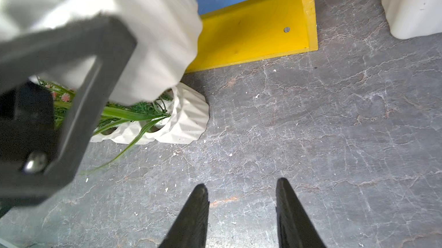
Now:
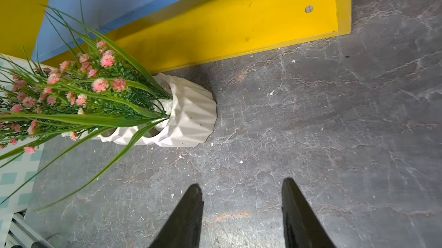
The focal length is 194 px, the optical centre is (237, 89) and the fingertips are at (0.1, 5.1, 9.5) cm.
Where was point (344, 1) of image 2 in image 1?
[311, 27]
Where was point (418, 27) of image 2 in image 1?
[364, 47]
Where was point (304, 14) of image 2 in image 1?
[283, 33]
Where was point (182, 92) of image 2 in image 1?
[182, 93]
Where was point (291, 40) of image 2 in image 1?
[272, 53]
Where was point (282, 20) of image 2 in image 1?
[265, 37]
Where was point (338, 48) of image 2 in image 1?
[309, 61]
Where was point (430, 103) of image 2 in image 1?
[372, 102]
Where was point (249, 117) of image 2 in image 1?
[238, 116]
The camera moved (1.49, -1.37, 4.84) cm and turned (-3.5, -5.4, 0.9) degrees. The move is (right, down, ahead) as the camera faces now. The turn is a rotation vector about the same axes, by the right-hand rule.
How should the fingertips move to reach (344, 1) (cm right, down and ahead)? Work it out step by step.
Same point in image 1: (311, 27)
Lens distortion: small
Without the rotation = (311, 27) rotated by (3.5, 5.4, -0.9) degrees = (334, 9)
Shift in x = 334 - 344 = -10 px
Pixels from centre = 334 - 237 = 97 px
Depth = (focal length * move right - pixels from centre * move ahead) / shift = (194 * 1.49 - 97 * 4.84) / (-10) = (289.06 - 469.48) / (-10) = -180.42 / (-10) = 18.0 cm
Right of the camera ≈ 10.0 cm
Down from the camera ≈ -7.6 cm
Offset = (right, down, depth) - fingertips = (10.0, -7.6, 18.0) - (0.1, 5.1, 9.5) = (9.9, -12.7, 8.5) cm
Is that point where the fingertips would close? no
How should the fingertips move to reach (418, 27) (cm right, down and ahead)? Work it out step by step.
Same point in image 1: (364, 47)
Lens distortion: small
Without the rotation = (364, 47) rotated by (3.5, 5.4, -0.9) degrees = (394, 29)
Shift in x = 394 - 418 = -24 px
Pixels from centre = 394 - 237 = 157 px
Depth = (focal length * move right - pixels from centre * move ahead) / shift = (194 * 1.49 - 157 * 4.84) / (-24) = (289.06 - 759.88) / (-24) = -470.82 / (-24) = 19.6 cm
Right of the camera ≈ 18.4 cm
Down from the camera ≈ -5.8 cm
Offset = (right, down, depth) - fingertips = (18.4, -5.8, 19.6) - (0.1, 5.1, 9.5) = (18.3, -10.9, 10.1) cm
Is that point where the fingertips would close? no
